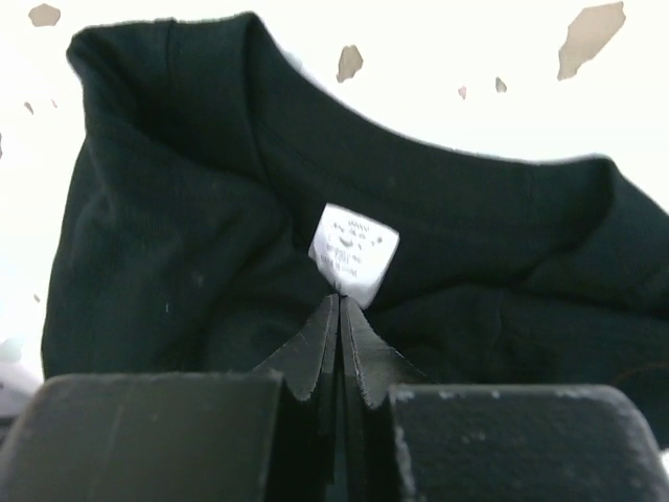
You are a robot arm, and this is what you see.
Pixel (612,54) is at a depth of 12.4 centimetres.
The distance between the lens and pixel (353,182) is 14.5 centimetres.
Relative to the camera, pixel (386,292) sits at a depth of 15.5 centimetres.
